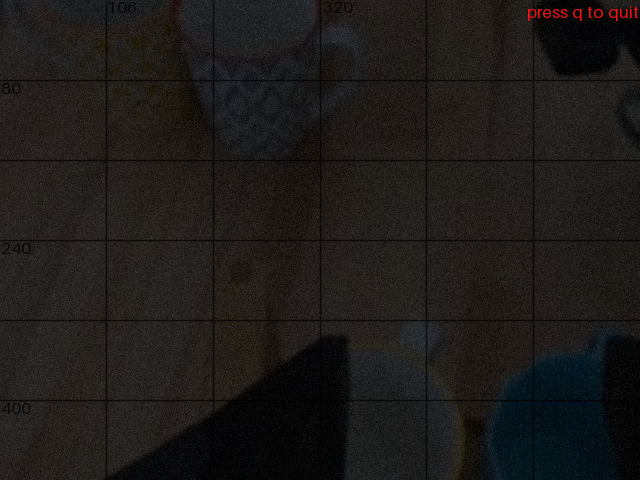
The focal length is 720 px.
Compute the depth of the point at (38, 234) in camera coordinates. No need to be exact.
0.48 m.

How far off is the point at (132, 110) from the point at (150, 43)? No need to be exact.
0.06 m.

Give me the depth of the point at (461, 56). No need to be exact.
0.57 m.

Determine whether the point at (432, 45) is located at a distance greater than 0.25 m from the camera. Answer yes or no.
Yes.

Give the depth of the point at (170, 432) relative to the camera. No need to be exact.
0.41 m.

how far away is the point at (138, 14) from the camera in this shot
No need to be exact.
0.48 m.

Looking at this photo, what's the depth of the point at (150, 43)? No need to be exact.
0.45 m.

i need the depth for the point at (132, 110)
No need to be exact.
0.50 m.

